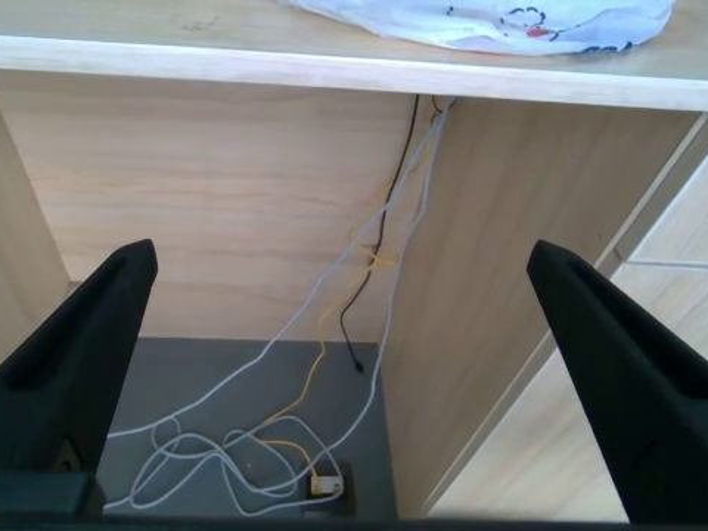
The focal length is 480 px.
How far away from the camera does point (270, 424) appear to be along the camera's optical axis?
44.86 inches

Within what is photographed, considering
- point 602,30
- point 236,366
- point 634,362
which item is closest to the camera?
point 634,362

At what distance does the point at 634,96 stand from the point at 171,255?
96.4 cm

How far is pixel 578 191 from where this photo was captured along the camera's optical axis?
1.635ft

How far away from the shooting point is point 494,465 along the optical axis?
0.730m

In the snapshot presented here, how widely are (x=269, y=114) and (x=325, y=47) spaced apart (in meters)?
0.653

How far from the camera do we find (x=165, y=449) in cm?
107.1

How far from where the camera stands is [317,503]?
1.051 m

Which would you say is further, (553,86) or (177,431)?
(177,431)

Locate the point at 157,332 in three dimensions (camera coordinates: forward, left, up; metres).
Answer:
(1.233, 0.508, -0.175)

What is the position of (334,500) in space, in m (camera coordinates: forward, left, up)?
(1.059, 0.043, -0.513)

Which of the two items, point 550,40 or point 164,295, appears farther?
point 164,295

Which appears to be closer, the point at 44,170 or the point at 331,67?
the point at 331,67

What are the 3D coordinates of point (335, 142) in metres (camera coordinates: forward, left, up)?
(0.889, 0.033, 0.220)

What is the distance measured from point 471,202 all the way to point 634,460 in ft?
2.220

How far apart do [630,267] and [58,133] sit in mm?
880

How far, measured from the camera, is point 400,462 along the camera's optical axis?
1.051m

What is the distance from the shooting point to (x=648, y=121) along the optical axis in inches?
16.39

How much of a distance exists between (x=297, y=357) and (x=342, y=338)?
131 millimetres

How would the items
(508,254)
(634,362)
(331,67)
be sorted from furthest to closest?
(508,254)
(331,67)
(634,362)

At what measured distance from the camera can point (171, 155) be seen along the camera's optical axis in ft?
2.884

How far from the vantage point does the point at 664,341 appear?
10.0cm

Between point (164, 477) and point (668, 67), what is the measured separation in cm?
111.7
